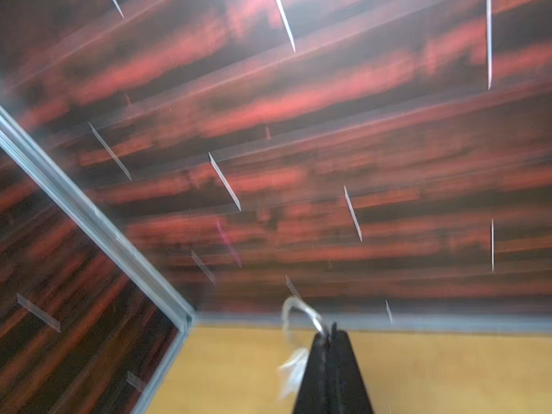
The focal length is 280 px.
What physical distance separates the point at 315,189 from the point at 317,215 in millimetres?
61

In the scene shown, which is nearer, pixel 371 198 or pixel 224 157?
pixel 371 198

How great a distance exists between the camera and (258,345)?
0.791 metres

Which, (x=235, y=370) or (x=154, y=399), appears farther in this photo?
(x=154, y=399)

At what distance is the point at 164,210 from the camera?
70.0 cm

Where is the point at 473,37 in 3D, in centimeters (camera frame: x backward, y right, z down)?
(-27.0, 22.5, -18.1)

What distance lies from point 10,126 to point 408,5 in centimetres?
82.3

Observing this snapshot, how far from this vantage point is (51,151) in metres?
0.717

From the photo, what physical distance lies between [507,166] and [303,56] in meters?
0.324

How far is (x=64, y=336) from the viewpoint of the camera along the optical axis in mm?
783

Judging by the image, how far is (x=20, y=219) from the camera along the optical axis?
0.735 m

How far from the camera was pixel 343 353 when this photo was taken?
0.081 meters

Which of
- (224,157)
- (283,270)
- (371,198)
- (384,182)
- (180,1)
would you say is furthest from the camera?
(283,270)

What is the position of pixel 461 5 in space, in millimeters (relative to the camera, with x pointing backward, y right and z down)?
(-258, 201, -206)

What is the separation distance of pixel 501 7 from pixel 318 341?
0.364 m

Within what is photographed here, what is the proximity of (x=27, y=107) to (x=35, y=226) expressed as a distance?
0.854 feet

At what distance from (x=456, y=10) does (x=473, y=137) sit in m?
0.155

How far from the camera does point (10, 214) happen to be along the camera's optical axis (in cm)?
72.2

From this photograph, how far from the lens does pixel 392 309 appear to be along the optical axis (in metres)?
0.642

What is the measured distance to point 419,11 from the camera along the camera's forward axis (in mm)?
276

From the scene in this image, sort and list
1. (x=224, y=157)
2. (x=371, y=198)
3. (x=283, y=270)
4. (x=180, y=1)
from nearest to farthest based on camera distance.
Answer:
(x=180, y=1), (x=371, y=198), (x=224, y=157), (x=283, y=270)

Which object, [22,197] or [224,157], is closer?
[224,157]

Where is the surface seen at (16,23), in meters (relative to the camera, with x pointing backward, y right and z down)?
(-0.513, -0.410, -0.278)
